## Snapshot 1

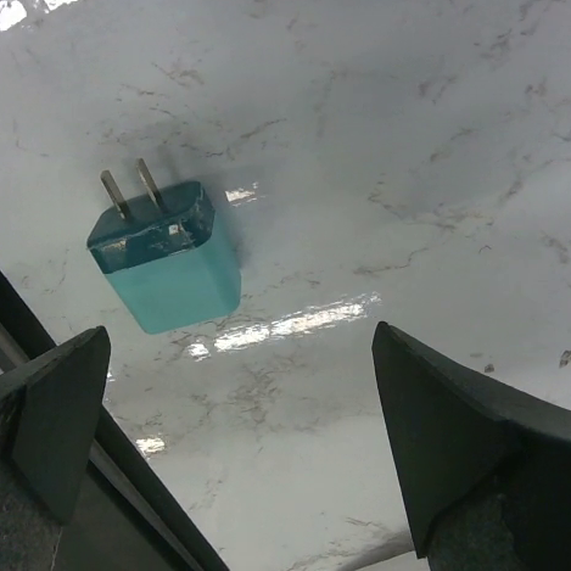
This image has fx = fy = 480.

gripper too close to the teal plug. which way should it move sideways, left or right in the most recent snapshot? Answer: right
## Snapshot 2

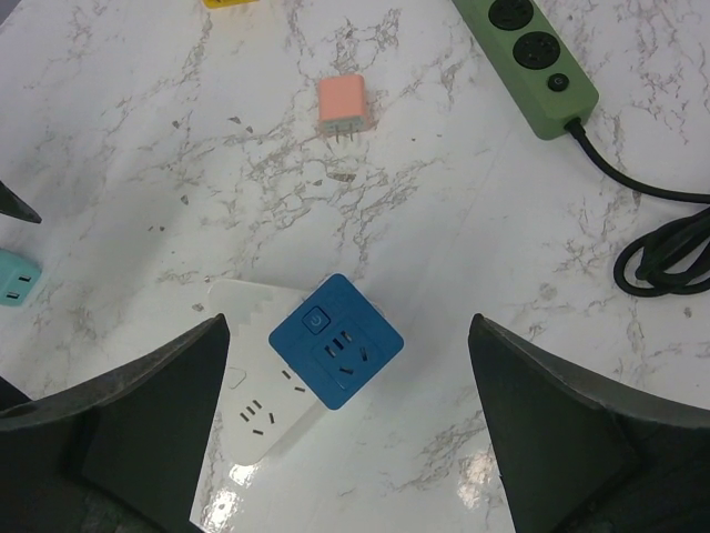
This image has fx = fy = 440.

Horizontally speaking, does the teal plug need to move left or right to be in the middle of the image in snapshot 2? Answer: right
